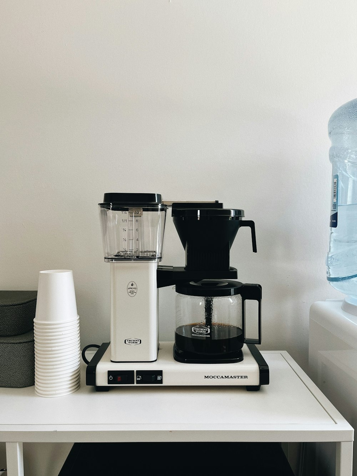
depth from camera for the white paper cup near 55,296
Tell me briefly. The depth is 0.910 m.
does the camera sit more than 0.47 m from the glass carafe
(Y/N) Y.
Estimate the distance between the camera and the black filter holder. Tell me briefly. Close to 0.930 m.
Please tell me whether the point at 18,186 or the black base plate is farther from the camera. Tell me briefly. The point at 18,186 is deeper.
